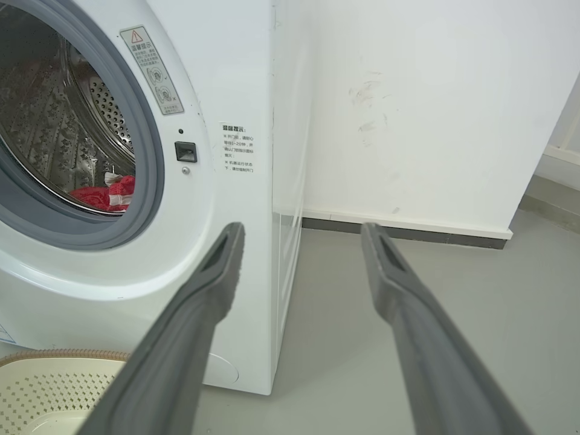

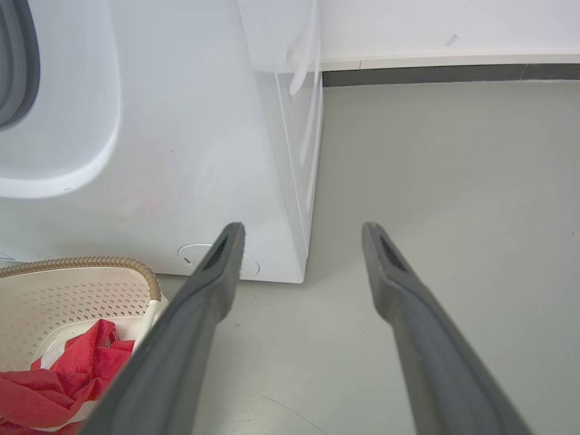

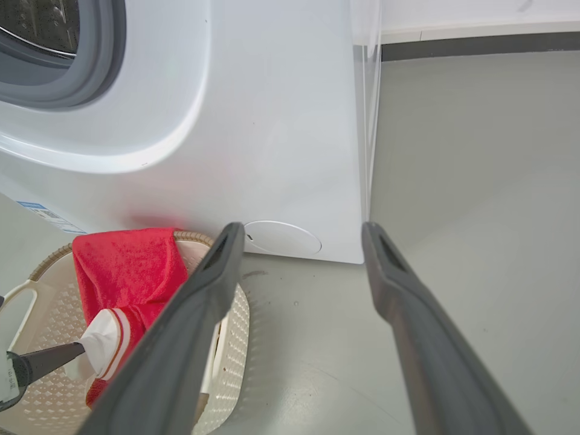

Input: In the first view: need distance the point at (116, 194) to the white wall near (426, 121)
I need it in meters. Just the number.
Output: 0.778
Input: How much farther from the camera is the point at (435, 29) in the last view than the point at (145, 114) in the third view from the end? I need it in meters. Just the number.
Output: 0.357
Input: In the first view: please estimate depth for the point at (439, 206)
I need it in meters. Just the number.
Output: 0.935
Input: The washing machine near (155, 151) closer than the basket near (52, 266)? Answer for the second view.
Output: yes
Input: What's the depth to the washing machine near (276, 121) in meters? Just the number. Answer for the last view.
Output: 0.237
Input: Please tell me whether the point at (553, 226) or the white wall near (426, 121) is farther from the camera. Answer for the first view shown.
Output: point at (553, 226)
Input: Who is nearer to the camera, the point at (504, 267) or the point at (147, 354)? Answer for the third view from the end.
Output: point at (147, 354)
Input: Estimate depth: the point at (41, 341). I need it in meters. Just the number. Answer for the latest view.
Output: 0.408
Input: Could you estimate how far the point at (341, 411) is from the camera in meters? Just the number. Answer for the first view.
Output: 0.554
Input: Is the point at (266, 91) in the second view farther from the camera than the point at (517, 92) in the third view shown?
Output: no
